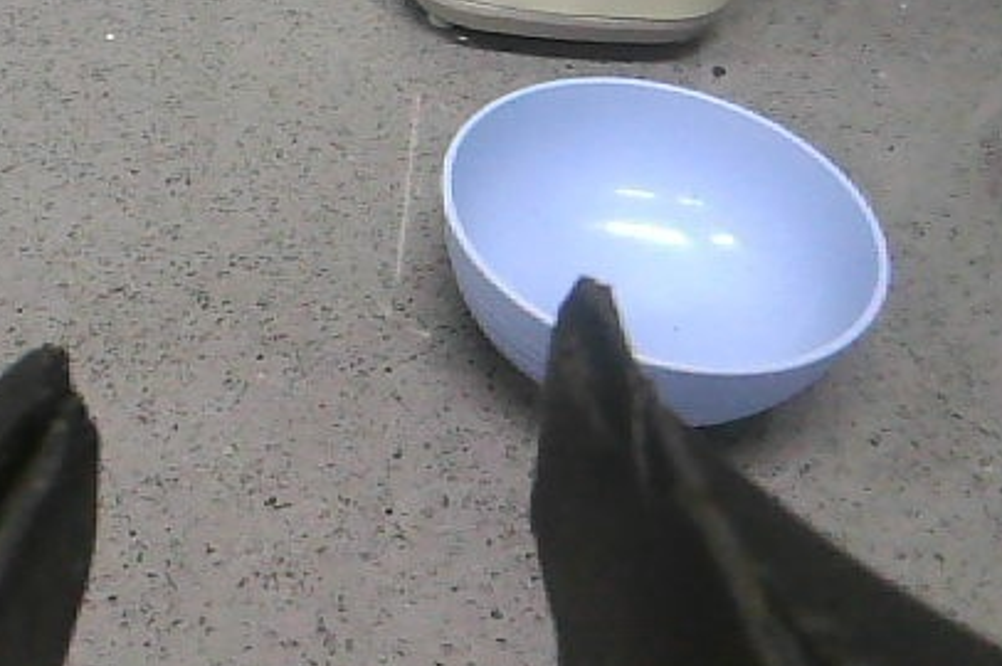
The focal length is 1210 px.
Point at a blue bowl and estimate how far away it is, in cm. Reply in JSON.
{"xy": [736, 245], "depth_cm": 41.0}
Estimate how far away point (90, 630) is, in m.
0.306
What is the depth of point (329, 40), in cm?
52.4
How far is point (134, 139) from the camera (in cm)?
45.9
